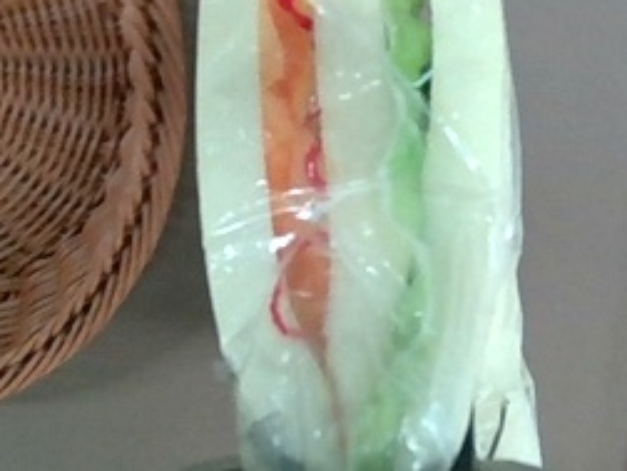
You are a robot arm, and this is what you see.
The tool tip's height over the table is 256mm.
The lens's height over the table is 406mm.
